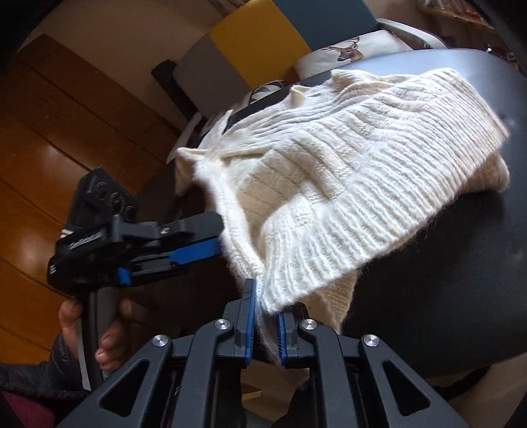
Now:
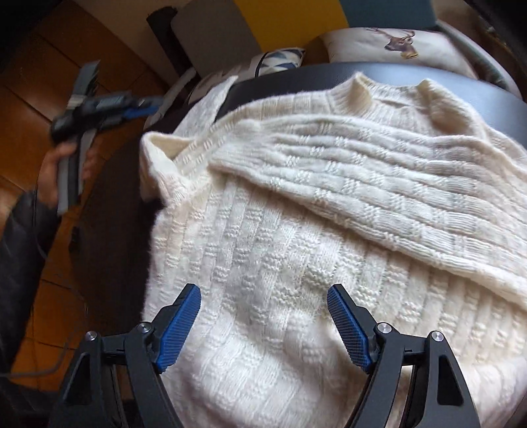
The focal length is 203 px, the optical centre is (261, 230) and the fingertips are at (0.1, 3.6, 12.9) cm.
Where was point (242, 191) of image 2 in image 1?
[238, 160]
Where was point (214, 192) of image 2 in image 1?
[224, 167]
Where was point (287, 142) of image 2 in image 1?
[259, 132]
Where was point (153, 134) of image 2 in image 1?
[184, 148]
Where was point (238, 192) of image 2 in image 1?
[236, 161]
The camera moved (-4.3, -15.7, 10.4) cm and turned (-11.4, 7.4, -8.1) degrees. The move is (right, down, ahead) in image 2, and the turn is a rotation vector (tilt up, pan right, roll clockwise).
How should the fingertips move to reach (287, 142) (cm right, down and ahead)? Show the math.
Same point in image 1: (259, 132)
Lens distortion: too large to triangulate
Depth by eye ≈ 20.1 cm
Right of the camera ≈ 2.7 cm
Down from the camera ≈ -9.4 cm
From the fingertips = (right, down, depth) - fingertips = (2.7, -9.4, 20.1) - (0.1, 3.6, 12.9) = (2.6, -13.0, 7.2) cm
Is that point where the fingertips would close? no
